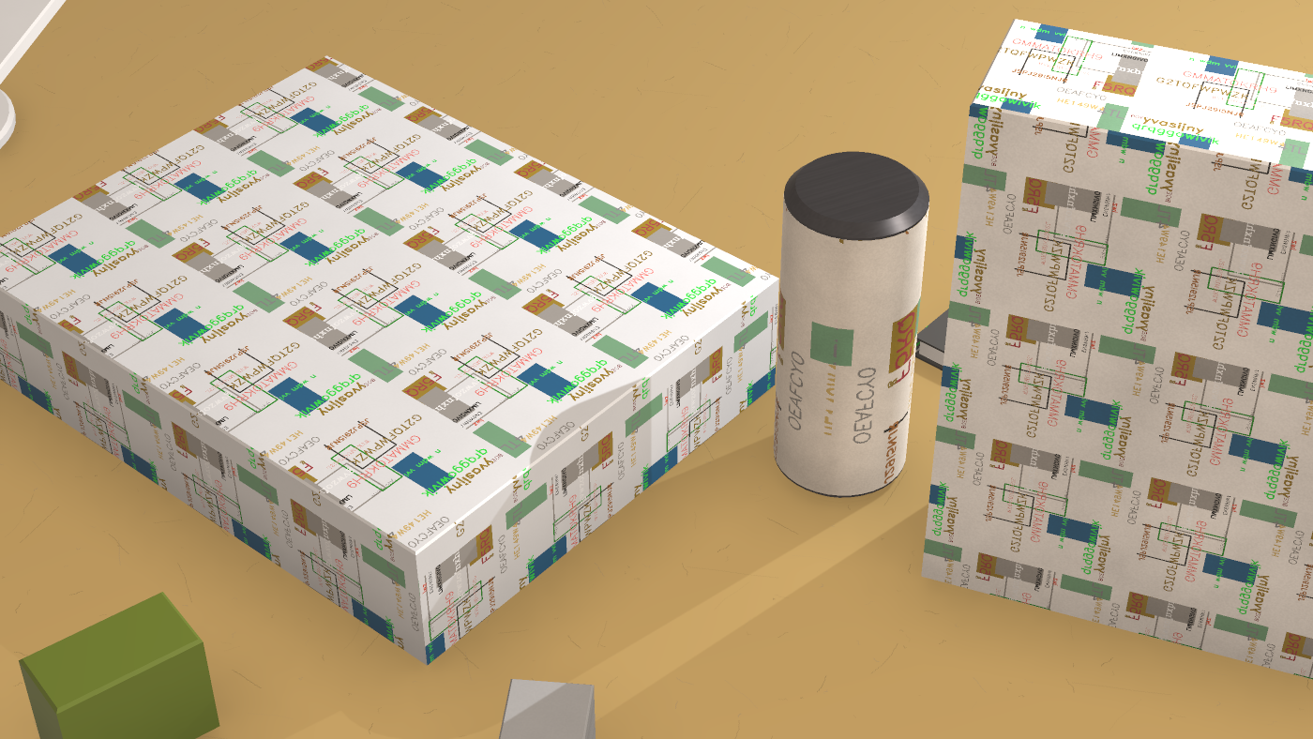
| the can seen at (848, 322) depth from viewpoint | 31.7 inches |
| closer one (the box seen at (381, 344), the block seen at (124, 679)) | the block |
| depth to the surface at (275, 632) | 32.0 inches |
| the surface at (10, 591) depth estimate | 32.6 inches |
